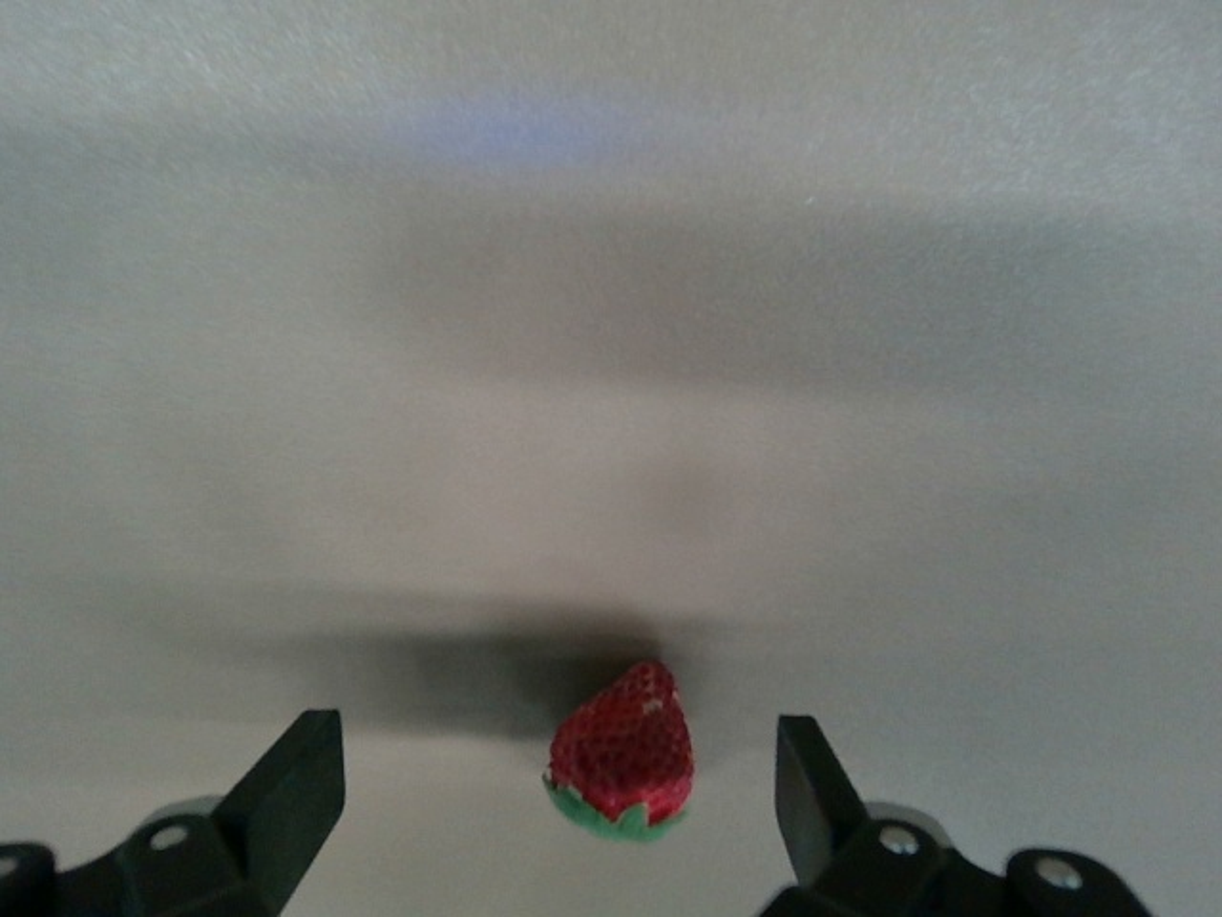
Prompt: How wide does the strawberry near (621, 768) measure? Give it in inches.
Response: 1.2 in

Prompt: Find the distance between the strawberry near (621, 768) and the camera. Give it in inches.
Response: 6.0 in

